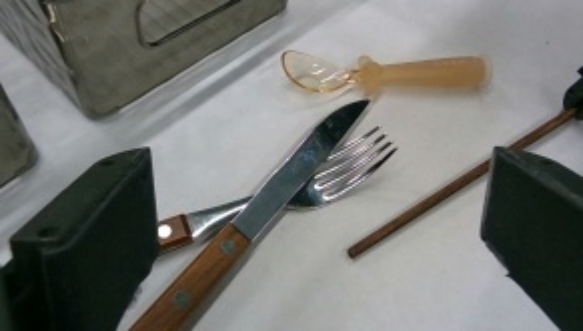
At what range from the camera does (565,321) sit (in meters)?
0.078

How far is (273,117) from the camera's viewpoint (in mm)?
236

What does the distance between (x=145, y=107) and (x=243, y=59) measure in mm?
65

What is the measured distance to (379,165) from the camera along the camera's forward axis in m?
0.210

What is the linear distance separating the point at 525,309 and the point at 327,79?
15.4 cm

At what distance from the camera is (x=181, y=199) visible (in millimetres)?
203

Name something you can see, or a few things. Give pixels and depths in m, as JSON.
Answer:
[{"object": "metal fork", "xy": [333, 173], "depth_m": 0.221}, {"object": "translucent amber spoon", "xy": [383, 73], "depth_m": 0.252}, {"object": "wooden-handled knife", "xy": [263, 221], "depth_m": 0.196}]

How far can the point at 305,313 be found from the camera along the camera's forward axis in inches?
7.21

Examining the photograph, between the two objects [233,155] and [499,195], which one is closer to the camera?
[499,195]

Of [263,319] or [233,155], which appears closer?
[263,319]

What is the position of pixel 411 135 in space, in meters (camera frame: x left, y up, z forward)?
(-0.067, 0.017, 0.242)

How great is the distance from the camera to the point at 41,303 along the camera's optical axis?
0.066m

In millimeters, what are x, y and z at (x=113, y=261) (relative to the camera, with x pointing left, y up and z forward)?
(32, -17, 77)

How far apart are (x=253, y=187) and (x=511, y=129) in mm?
157

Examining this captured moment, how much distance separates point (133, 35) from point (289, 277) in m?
0.130

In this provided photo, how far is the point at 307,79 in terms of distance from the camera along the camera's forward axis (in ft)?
0.836

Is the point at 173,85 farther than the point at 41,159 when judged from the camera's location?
Yes

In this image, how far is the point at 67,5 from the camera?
0.160m
